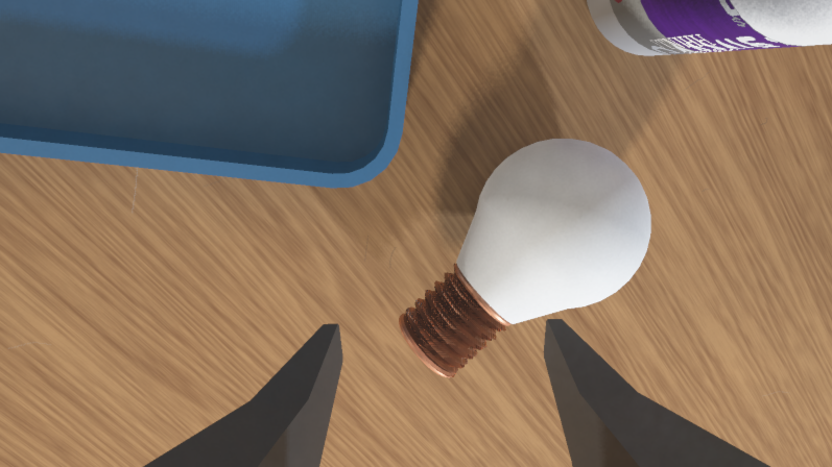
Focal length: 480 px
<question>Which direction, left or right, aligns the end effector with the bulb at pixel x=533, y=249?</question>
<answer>right</answer>
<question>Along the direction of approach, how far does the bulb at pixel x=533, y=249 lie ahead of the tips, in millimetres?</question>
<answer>24 mm</answer>
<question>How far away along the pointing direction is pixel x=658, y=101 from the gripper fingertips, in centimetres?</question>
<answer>8.0 cm</answer>
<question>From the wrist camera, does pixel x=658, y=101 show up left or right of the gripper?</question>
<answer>right</answer>
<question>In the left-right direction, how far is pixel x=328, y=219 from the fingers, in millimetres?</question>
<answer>38 mm to the left</answer>
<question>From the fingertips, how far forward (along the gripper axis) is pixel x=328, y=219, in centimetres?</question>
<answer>6.2 cm</answer>
